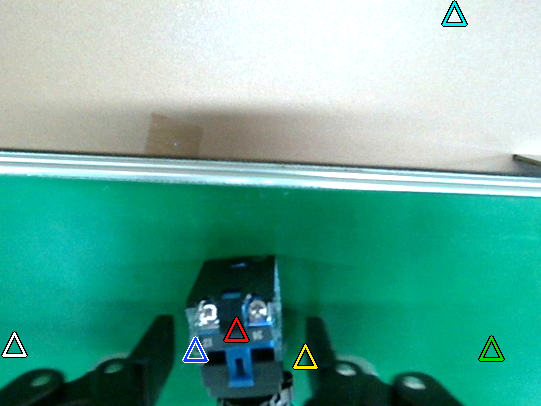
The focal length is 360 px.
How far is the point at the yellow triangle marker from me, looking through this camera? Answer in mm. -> 161 millimeters
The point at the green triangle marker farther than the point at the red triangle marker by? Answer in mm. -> 45 millimeters
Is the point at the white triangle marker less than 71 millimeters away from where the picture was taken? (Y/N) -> N
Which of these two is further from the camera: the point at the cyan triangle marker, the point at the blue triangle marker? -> the point at the cyan triangle marker
